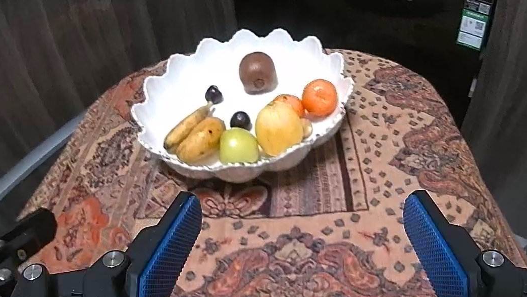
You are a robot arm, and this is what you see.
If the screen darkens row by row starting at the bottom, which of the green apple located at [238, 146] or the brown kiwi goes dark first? the green apple
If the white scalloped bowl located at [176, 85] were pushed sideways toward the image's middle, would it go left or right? right
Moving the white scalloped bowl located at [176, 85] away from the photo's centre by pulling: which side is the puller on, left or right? left
